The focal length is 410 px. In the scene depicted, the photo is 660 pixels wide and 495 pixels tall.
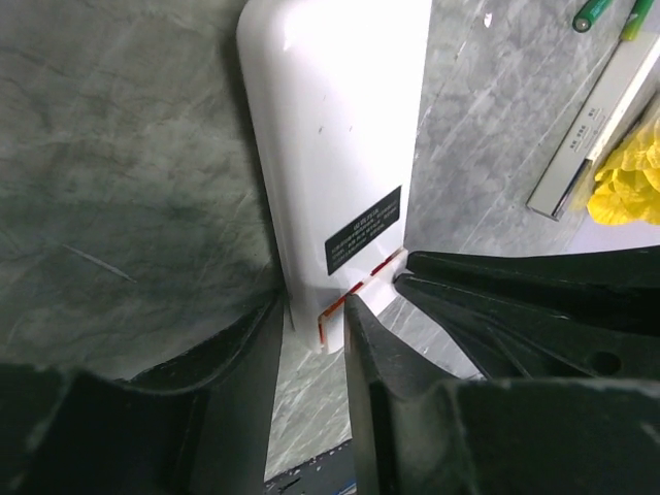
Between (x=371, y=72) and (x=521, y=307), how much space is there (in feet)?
0.322

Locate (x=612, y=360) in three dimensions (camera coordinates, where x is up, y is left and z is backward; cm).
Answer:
(-3.4, -8.8, -12.4)

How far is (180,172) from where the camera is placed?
0.327 ft

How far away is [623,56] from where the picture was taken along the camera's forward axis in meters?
0.307

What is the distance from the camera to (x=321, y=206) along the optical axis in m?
0.112

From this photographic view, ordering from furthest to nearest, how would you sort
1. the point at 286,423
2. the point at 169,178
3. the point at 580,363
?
the point at 286,423 → the point at 580,363 → the point at 169,178

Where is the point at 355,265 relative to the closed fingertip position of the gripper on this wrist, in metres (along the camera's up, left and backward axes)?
(0.012, -0.015, 0.006)

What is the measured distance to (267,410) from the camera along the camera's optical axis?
0.113m

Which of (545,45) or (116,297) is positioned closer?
(116,297)

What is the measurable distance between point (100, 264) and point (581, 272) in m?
0.151

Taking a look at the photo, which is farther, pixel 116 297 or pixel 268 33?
pixel 116 297

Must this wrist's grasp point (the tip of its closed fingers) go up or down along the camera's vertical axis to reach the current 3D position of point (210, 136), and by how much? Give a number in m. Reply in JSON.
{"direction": "up", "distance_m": 0.046}

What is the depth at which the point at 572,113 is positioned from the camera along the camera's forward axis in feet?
1.023

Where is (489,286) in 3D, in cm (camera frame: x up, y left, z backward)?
(-1.5, -6.5, -16.4)

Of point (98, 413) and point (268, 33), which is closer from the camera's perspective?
point (98, 413)

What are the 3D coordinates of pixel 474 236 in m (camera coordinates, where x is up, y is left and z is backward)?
(0.009, -0.103, -0.283)

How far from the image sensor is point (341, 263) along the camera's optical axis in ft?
0.445

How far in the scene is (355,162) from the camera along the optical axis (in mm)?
113

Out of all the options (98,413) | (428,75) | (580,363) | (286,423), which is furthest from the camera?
(286,423)

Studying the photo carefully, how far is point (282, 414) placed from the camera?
0.201m

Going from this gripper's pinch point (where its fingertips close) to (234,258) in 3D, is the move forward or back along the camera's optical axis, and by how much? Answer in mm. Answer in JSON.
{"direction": "back", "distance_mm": 23}

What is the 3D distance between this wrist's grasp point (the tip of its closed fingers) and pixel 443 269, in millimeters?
59

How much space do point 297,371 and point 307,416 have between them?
0.049m

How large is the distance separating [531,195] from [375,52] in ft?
0.948

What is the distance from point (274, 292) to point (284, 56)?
88mm

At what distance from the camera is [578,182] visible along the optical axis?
0.322 metres

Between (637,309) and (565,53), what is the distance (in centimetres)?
17.9
